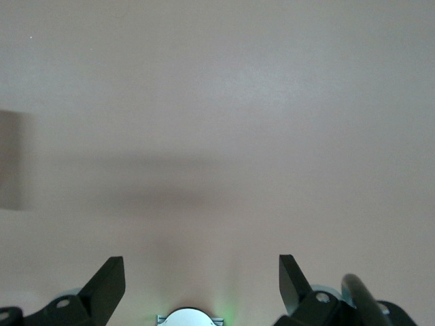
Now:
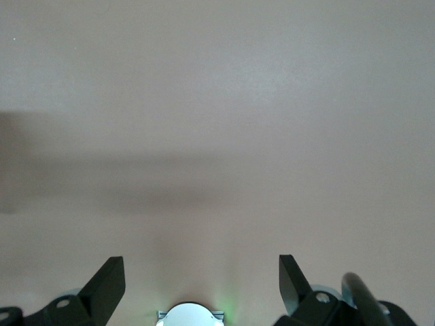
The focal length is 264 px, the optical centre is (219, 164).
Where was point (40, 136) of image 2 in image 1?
[50, 134]
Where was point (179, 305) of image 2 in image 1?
[178, 310]
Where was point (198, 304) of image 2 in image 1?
[197, 310]
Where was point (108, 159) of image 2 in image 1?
[116, 160]
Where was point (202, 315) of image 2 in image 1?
[201, 321]
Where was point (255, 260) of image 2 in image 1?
[258, 268]
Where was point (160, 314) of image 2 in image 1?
[159, 318]
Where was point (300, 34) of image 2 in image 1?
[313, 48]
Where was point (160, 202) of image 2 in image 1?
[166, 205]
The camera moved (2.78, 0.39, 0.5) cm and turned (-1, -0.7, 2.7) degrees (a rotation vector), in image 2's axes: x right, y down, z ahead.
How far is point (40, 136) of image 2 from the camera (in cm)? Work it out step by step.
In image 1: (50, 134)
Lens distortion: small
Without the rotation = (50, 134) rotated by (1, 0.7, -2.7) degrees = (53, 137)
Shift in x = 53 - 40 = 13 px
Pixels from centre = 53 - 219 = -166 px
Depth = (focal length × move right - pixels from centre × move ahead) / shift = (264 × 2.78 - (-166) × 0.5) / 13 = (733.92 - (-83)) / 13 = 816.92 / 13 = 62.8 cm
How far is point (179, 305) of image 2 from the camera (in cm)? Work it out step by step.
In image 1: (178, 310)
Lens distortion: small
Without the rotation = (178, 310) rotated by (1, 0.7, -2.7) degrees = (188, 305)
Shift in x = 188 - 179 = 9 px, too small to triangulate
Depth by eye ≈ 71.9 cm
